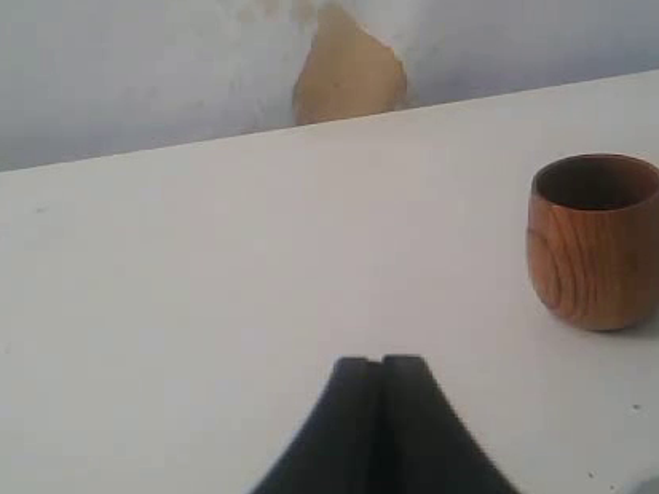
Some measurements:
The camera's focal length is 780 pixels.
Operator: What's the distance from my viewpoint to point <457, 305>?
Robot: 45.4 cm
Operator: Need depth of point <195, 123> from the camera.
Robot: 76.4 cm
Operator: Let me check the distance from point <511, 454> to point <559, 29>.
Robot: 49.1 cm
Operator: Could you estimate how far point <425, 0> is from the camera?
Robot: 70.6 cm
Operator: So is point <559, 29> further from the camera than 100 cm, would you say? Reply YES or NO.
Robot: NO
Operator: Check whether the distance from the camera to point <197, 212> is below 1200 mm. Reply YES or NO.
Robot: YES
